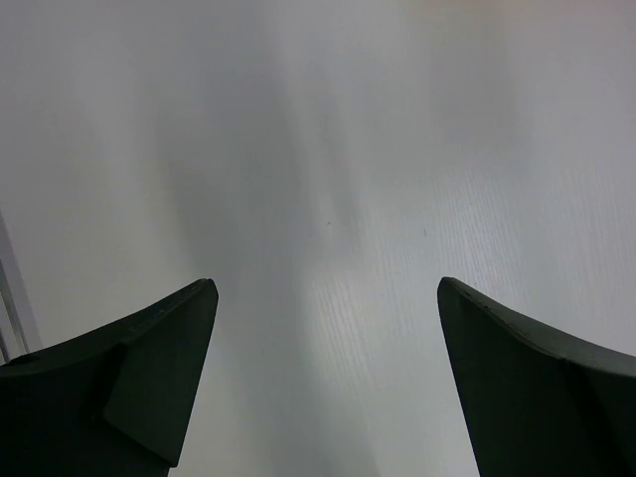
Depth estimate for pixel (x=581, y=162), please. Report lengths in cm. Pixel (x=581, y=162) is at a depth of 34.7 cm.
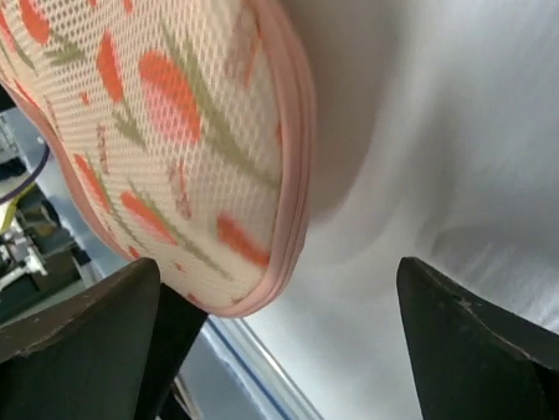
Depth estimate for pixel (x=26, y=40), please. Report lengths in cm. Pixel (x=26, y=40) is at a depth of 18.2 cm.
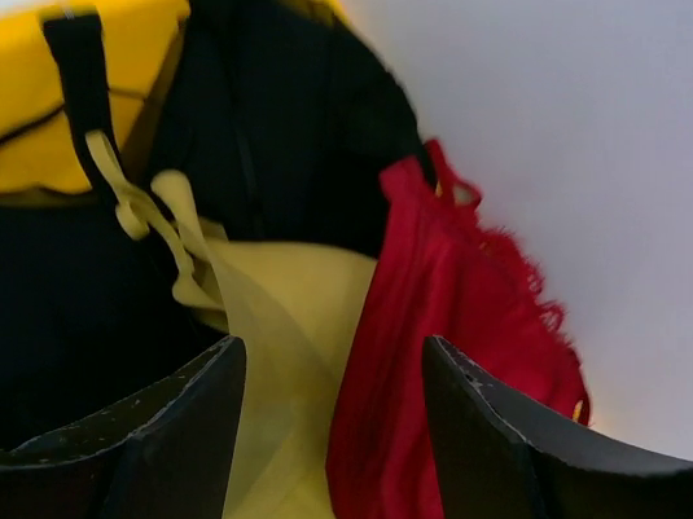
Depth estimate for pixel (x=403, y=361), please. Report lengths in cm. Pixel (x=403, y=361) is at a depth of 17.5 cm.
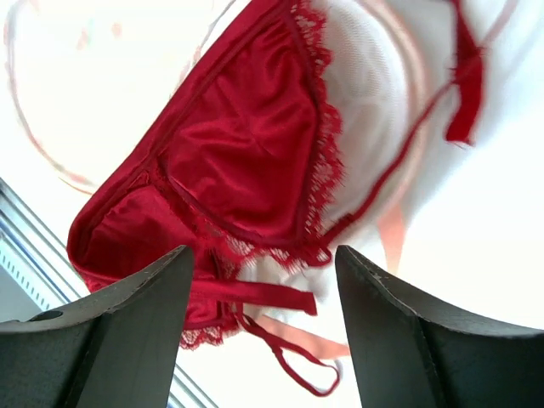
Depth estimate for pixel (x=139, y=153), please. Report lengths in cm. Pixel (x=139, y=153) is at a depth of 25.4 cm.
